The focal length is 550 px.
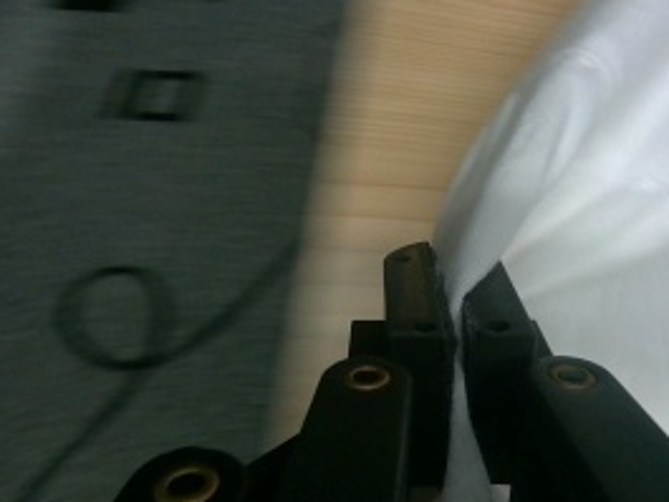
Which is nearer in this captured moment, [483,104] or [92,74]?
[483,104]

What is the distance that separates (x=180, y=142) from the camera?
3.591 ft

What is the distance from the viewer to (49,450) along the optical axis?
834 millimetres

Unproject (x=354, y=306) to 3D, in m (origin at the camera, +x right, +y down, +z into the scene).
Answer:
(0.006, 0.014, 0.142)

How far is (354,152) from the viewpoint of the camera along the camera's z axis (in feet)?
0.543

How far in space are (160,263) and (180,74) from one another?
1.448 feet

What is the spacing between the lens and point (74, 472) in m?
0.815

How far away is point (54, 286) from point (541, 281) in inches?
38.32

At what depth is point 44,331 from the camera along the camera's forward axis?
3.036 feet

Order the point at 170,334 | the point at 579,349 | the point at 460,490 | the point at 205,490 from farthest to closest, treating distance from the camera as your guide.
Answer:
the point at 170,334 > the point at 579,349 > the point at 460,490 > the point at 205,490

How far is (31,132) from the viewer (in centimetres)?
112.8

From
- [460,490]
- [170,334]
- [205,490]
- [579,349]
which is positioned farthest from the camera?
[170,334]

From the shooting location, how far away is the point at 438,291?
0.090 m

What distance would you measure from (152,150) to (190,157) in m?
0.077

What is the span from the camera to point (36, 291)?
37.84 inches

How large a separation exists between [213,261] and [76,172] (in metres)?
0.334

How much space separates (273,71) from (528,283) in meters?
1.112

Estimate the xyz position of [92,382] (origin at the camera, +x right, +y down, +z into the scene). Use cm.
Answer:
(-37.3, 20.4, 87.8)

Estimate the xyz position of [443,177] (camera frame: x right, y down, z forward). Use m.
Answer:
(0.032, -0.021, 0.159)

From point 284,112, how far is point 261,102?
5.5 centimetres

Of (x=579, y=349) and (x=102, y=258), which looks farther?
(x=102, y=258)

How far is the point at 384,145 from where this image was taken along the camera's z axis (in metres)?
0.166

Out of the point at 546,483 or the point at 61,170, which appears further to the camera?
the point at 61,170
